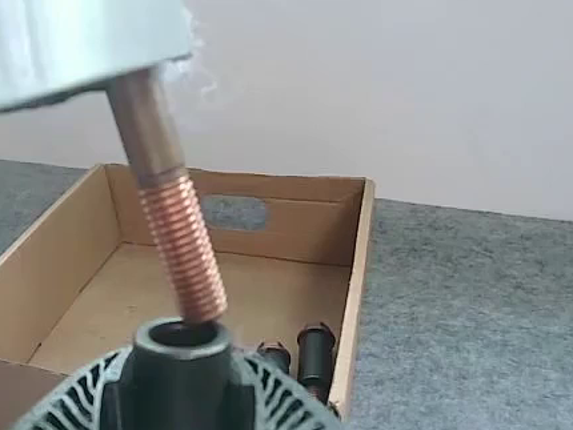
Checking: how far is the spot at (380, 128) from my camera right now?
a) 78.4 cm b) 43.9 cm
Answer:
b) 43.9 cm
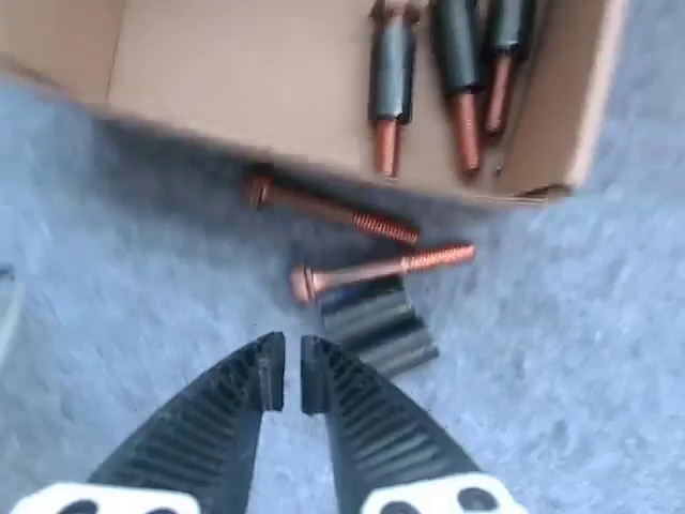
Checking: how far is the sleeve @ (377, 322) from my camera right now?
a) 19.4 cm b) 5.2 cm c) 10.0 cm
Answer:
a) 19.4 cm
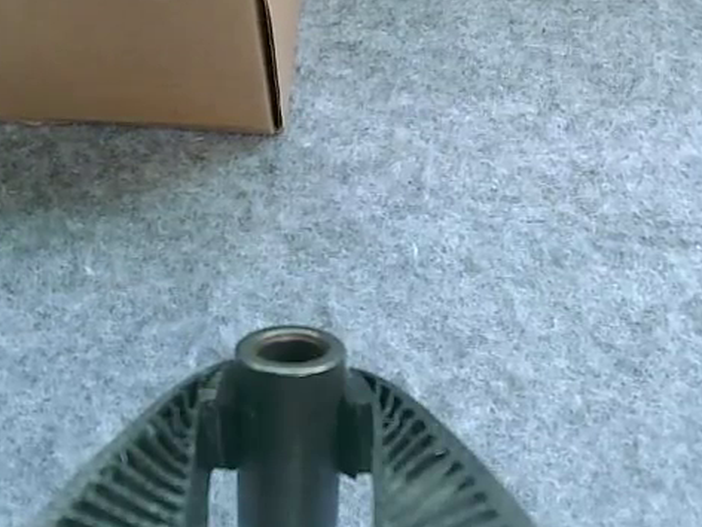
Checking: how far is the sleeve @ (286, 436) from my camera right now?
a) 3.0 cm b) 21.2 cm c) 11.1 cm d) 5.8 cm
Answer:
c) 11.1 cm
